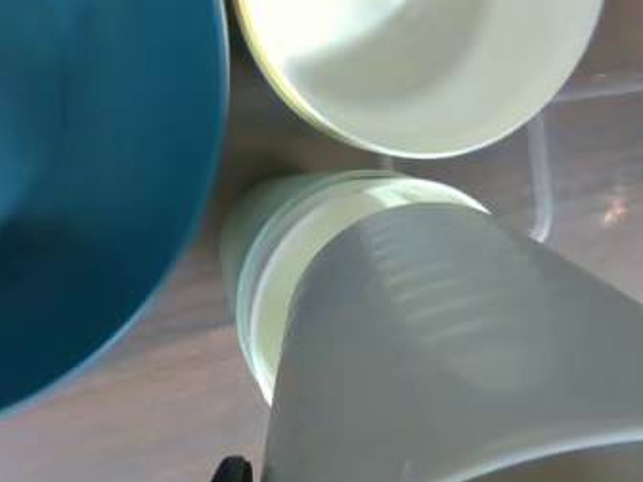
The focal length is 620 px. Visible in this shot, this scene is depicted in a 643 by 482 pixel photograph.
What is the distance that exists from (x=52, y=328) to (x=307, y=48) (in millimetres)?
130

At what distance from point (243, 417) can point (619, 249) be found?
0.202 metres

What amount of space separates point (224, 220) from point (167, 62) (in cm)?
7.9

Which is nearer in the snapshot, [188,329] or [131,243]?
[131,243]

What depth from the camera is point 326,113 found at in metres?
0.199

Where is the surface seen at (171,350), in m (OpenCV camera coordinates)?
(-0.065, 0.047, 0.260)

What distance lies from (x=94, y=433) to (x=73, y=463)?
17 millimetres

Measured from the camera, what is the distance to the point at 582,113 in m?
0.297

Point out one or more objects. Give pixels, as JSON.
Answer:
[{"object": "pale green cup", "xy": [265, 253]}]

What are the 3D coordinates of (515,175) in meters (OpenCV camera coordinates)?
(0.088, -0.030, 0.293)

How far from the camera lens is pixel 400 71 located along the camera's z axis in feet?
0.781

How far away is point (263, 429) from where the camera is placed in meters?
0.281

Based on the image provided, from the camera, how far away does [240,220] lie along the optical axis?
0.238 m

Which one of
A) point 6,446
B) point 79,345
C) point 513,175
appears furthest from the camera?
point 513,175

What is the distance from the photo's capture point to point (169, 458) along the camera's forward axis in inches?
10.63

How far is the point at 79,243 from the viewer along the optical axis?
203 millimetres

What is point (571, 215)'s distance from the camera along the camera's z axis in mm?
307
